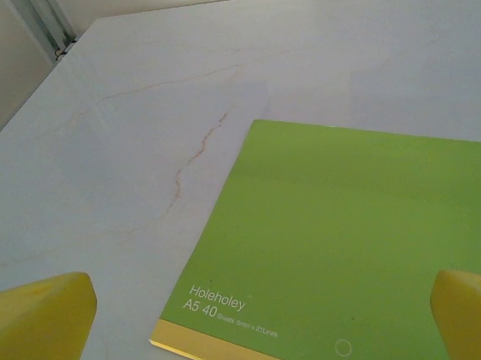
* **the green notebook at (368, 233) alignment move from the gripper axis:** Right 5.7 centimeters and down 3.7 centimeters
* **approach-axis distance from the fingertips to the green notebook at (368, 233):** 7.5 centimeters
